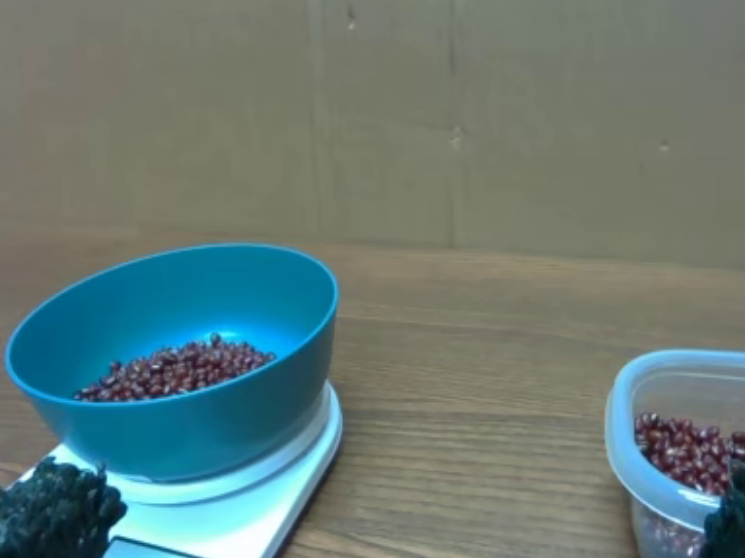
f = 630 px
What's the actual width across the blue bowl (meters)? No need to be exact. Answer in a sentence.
For the blue bowl, the width is 0.13 m.
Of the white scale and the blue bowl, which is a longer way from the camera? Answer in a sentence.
Between the white scale and the blue bowl, the greater distance from the camera belongs to the blue bowl.
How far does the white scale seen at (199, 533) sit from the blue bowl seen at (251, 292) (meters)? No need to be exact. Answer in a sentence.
The white scale seen at (199, 533) lies at a distance from the blue bowl seen at (251, 292) of about 0.16 m.
